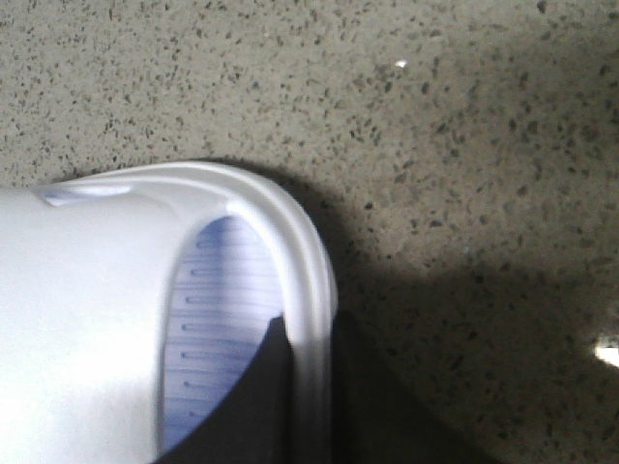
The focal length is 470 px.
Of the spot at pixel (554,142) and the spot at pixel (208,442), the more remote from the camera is the spot at pixel (554,142).
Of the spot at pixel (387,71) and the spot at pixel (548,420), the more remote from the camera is the spot at pixel (387,71).
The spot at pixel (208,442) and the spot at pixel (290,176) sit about 93 mm from each other.
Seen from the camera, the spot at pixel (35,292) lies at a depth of 145 mm.
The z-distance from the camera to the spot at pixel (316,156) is 144 mm.
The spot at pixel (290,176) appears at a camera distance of 147 mm.
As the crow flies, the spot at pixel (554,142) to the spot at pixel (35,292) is 152 mm.
